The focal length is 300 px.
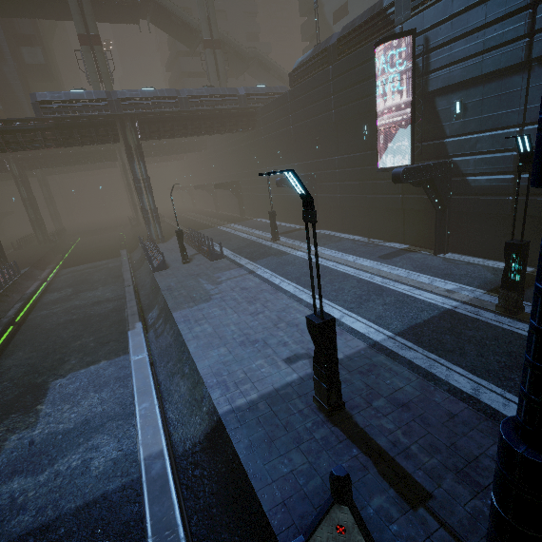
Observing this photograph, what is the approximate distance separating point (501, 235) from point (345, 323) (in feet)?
31.3

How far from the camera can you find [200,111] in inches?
1174

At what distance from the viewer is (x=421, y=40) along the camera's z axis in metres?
15.2

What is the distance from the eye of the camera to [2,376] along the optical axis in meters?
13.1

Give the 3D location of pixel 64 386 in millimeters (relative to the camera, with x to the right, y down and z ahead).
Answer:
(-7967, 4444, 11722)

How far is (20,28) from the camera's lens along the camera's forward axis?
4280 cm

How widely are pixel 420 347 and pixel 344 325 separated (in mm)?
2623

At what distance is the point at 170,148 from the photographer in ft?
156

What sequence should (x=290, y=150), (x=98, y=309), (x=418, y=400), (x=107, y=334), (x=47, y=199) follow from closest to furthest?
(x=418, y=400) → (x=107, y=334) → (x=98, y=309) → (x=290, y=150) → (x=47, y=199)

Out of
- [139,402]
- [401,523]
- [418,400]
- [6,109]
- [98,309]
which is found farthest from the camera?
[6,109]

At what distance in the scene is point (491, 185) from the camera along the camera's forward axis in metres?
14.1

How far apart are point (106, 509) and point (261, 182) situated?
32714mm

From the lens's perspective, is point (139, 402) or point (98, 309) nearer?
point (139, 402)

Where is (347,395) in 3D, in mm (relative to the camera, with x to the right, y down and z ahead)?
(1961, 3169, 7803)

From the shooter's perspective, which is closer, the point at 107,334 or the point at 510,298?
the point at 510,298

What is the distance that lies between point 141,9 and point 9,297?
36.9 metres

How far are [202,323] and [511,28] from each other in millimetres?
17111

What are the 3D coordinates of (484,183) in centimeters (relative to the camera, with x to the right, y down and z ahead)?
(1004, -415, 1432)

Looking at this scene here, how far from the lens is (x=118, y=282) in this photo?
78.7ft

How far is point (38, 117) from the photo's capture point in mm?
23949

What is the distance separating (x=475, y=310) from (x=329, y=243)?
12.3 m

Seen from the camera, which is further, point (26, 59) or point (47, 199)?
point (47, 199)

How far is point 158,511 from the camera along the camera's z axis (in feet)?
19.8
